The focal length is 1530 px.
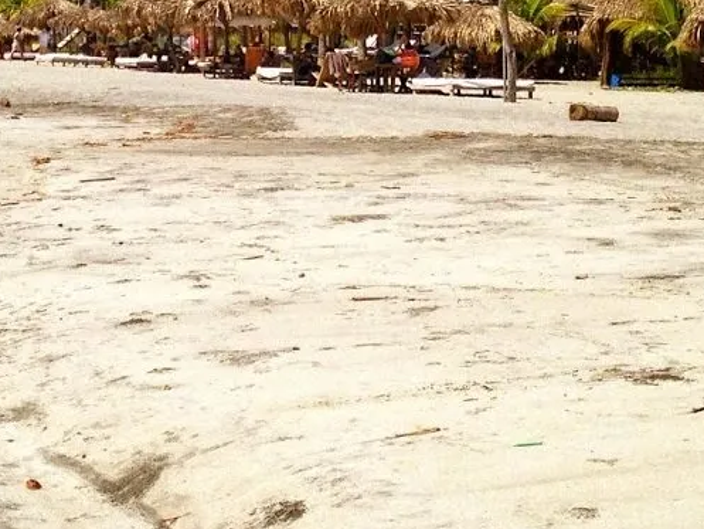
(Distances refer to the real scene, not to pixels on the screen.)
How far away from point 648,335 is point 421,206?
409 centimetres

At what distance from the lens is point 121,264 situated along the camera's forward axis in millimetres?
7947

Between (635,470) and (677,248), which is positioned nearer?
(635,470)

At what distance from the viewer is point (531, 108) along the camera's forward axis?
880 inches

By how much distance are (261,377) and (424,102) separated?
60.2 feet

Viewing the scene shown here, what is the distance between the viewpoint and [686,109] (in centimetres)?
2180

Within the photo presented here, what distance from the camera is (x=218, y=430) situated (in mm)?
5087

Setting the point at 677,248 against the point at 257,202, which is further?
the point at 257,202

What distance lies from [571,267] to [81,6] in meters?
43.2

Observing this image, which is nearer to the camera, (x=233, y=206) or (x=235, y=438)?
(x=235, y=438)

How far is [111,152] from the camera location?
47.1 ft

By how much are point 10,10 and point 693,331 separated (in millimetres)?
72582

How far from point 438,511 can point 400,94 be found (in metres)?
22.9

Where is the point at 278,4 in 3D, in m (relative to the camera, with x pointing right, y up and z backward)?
(-1.66, 5.84, -34.39)

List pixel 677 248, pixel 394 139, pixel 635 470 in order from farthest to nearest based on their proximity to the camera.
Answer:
pixel 394 139
pixel 677 248
pixel 635 470

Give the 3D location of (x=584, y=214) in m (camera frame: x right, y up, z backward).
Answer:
(1.38, 0.30, -9.50)

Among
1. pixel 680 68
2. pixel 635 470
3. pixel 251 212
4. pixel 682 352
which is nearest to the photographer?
pixel 635 470

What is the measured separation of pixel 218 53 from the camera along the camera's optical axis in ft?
139

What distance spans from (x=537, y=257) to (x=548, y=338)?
2067 millimetres

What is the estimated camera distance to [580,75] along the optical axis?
36.9 m

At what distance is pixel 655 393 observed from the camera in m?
5.10

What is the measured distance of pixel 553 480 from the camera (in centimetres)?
433

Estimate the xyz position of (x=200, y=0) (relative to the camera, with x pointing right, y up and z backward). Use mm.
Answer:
(-3678, 6420, -36973)
